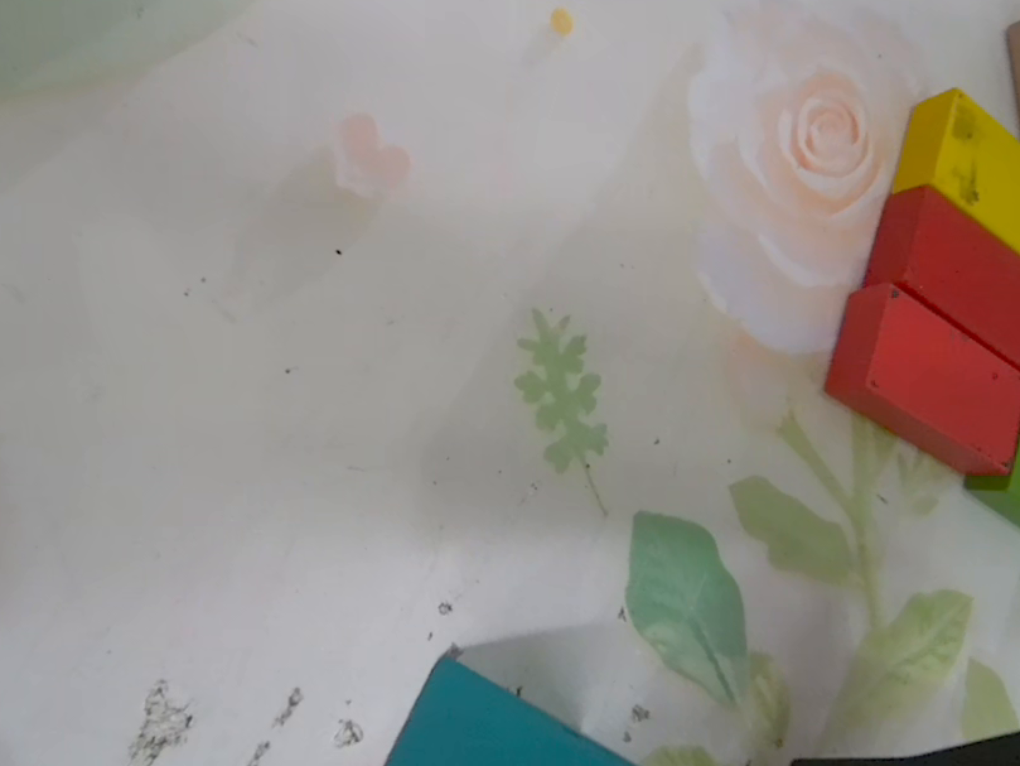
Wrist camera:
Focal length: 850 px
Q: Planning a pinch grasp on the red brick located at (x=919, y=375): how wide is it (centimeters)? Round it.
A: About 3 centimeters
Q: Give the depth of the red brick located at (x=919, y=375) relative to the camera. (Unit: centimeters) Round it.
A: About 23 centimeters
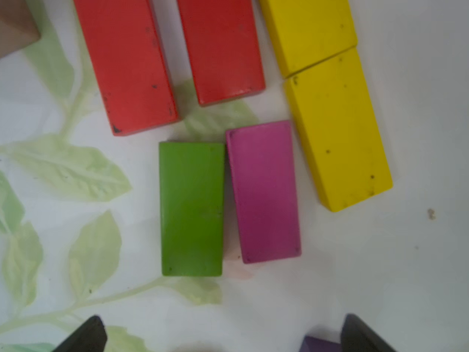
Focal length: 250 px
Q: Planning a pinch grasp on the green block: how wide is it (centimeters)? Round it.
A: About 3 centimeters
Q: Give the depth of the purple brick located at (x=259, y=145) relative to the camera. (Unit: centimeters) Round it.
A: About 11 centimeters
